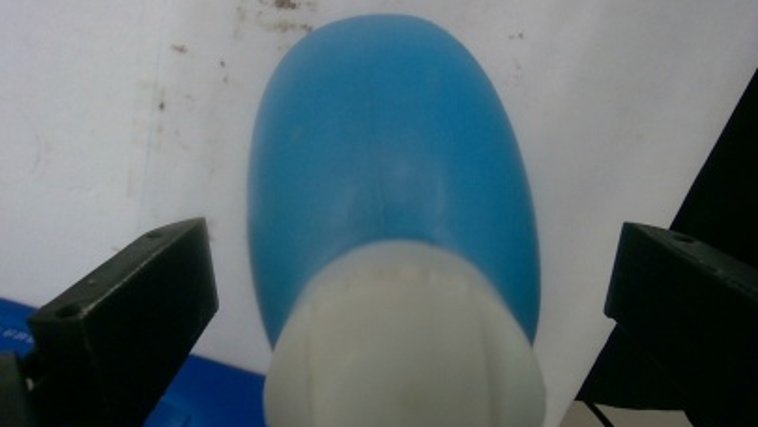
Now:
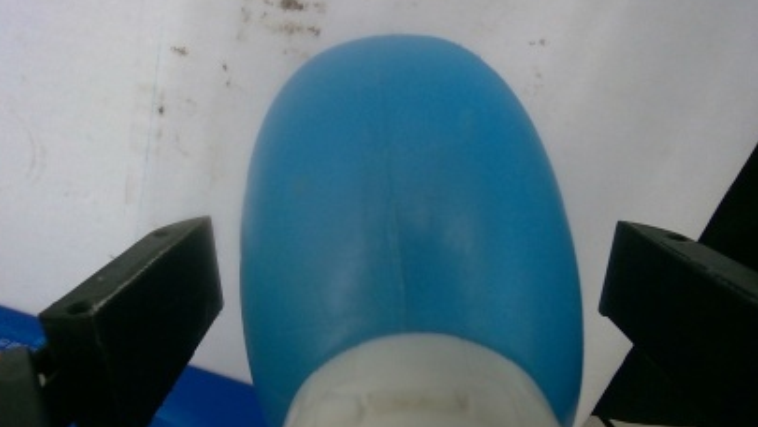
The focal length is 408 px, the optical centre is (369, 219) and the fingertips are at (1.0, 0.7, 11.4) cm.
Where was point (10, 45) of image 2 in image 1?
[16, 46]
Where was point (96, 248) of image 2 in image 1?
[99, 241]
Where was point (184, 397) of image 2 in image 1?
[187, 384]
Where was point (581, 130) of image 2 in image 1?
[558, 119]
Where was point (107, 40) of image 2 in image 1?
[110, 39]
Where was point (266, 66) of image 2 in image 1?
[261, 62]
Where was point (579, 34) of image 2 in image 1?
[555, 28]
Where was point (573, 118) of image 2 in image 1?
[552, 108]
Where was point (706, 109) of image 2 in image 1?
[676, 97]
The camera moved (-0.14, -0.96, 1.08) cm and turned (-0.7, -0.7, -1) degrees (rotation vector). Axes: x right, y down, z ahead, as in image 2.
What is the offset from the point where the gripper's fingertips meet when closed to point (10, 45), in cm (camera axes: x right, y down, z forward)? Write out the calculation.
Match in image 1: (16, 46)
Lens distortion: small
Corrected for the turn = (16, 46) rotated by (0.7, 0.7, 1) degrees = (26, 36)
Parallax in x = 26 - 10 = 16 px
Pixels from centre = 26 - 369 = -343 px
Depth = (focal length * move right - pixels from centre * move ahead) / parallax = (408 * (-0.14) - (-343) * 1.08) / 16 = (-57.12 - (-370.44)) / 16 = 313.32 / 16 = 19.6 cm
Right of the camera ~ -17.4 cm
Down from the camera ~ -8.4 cm
Offset = (right, down, depth) - fingertips = (-17.4, -8.4, 19.6) - (1.0, 0.7, 11.4) = (-18.4, -9.1, 8.2) cm
Between the fingers? no
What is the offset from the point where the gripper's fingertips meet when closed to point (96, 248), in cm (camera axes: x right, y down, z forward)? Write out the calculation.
Match in image 1: (99, 241)
Lens distortion: small
Corrected for the turn = (99, 241) rotated by (0.7, 0.7, 1) degrees = (106, 231)
Parallax in y = 231 - 248 = -17 px
Pixels from centre = 231 - 219 = 12 px
Depth = (focal length * move down - pixels from centre * move ahead) / parallax = (408 * (-0.96) - 12 * 1.08) / (-17) = (-391.68 - 12.96) / (-17) = -404.64 / (-17) = 23.8 cm
Right of the camera ~ -16.1 cm
Down from the camera ~ 1.7 cm
Offset = (right, down, depth) - fingertips = (-16.1, 1.7, 23.8) - (1.0, 0.7, 11.4) = (-17.1, 1.0, 12.4) cm
Between the fingers? no
